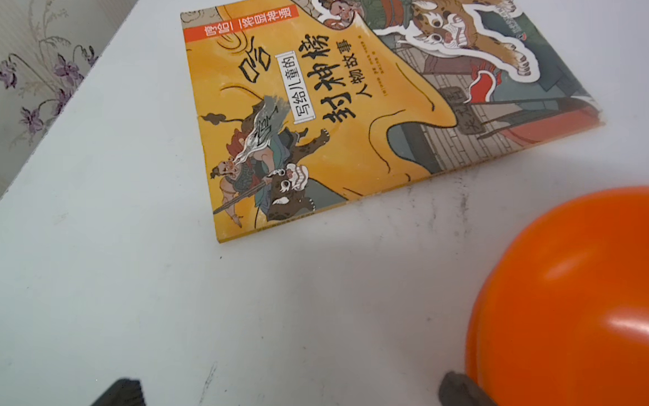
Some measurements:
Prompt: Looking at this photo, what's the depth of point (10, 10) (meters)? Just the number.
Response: 0.273

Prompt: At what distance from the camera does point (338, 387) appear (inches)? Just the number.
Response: 6.9

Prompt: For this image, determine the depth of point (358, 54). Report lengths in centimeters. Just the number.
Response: 25.5

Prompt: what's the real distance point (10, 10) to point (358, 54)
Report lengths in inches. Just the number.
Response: 11.0

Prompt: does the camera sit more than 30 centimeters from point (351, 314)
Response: No.

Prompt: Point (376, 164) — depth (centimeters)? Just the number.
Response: 22.2

